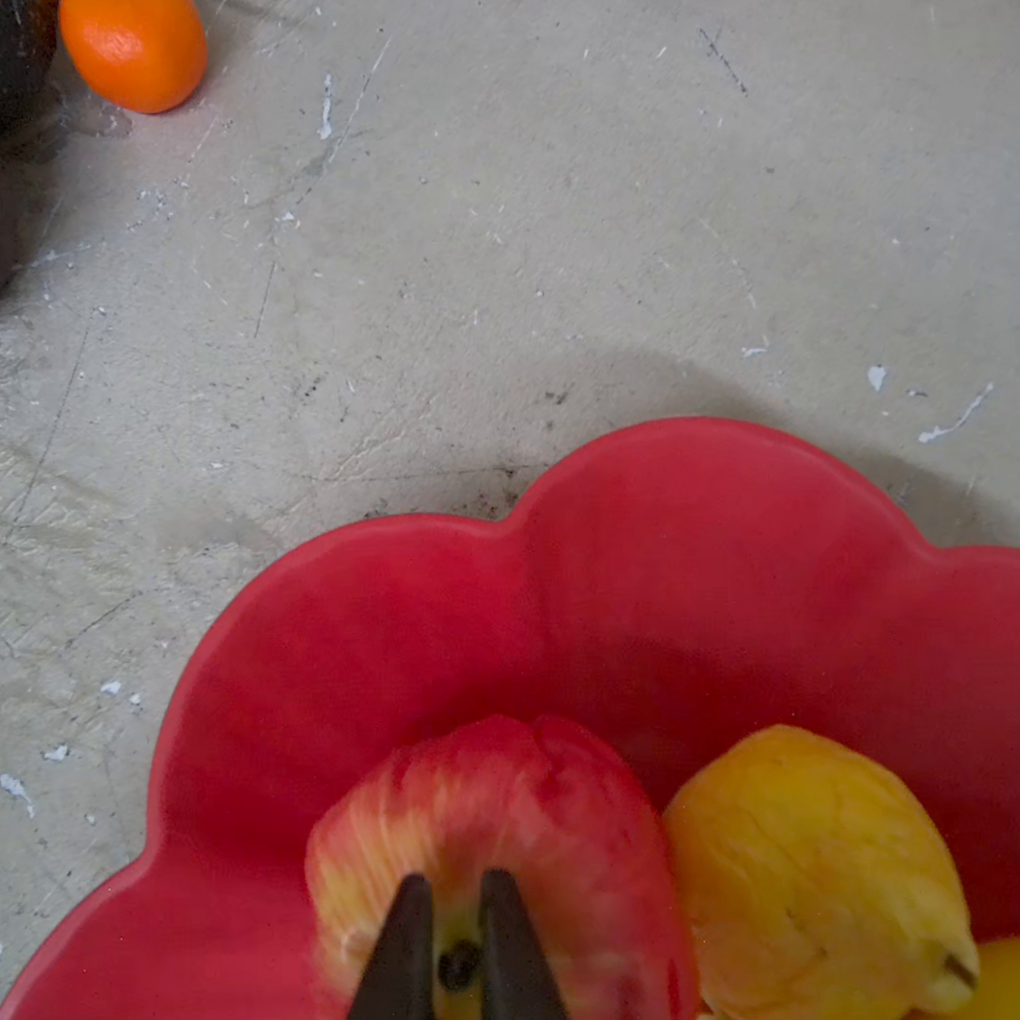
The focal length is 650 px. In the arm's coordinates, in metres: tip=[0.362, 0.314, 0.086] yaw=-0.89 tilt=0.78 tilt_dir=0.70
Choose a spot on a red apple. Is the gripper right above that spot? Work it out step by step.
Red apple: pixel (512, 797)
Spot straight below the gripper: (443, 915)
Error right in the picture ≈ 0.010 m
Error up in the picture ≈ 0.016 m
Picture right, in the arm's axes = (cos(yaw), sin(yaw)) = (cos(-0.89), sin(-0.89)) = (0.629, -0.777)
Picture up, in the arm's axes = (-sin(yaw), cos(yaw)) = (0.777, 0.629)
Move = error right · picture right + error up · picture up = 0.010 · (0.629, -0.777) + 0.016 · (0.777, 0.629) = (0.019, 0.002) m
Goal = tip + move = (0.362, 0.314) + (0.019, 0.002) = (0.381, 0.316) m
Distance to move = √(0.019² + 0.002²) = 0.019 m
Lined up (within 0.02 m)? 0.019 < 0.02, so yes
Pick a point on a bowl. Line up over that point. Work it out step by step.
Bowl: pixel (704, 589)
Spot straight below the gripper: (443, 915)
Error right in the picture ≈ 0.059 m
Error up in the picture ≈ 0.055 m
Picture right, in the arm's axes = (cos(yaw), sin(yaw)) = (cos(-0.89), sin(-0.89)) = (0.629, -0.777)
Picture up, in the arm's axes = (-sin(yaw), cos(yaw)) = (0.777, 0.629)
Move = error right · picture right + error up · picture up = 0.059 · (0.629, -0.777) + 0.055 · (0.777, 0.629) = (0.080, -0.011) m
Goal = tip + move = (0.362, 0.314) + (0.080, -0.011) = (0.442, 0.303) m
Distance to move = √(0.080² + (-0.011)²) = 0.081 m
Lined up before moving (within 0.02 m)? 0.081 ≥ 0.02, so no
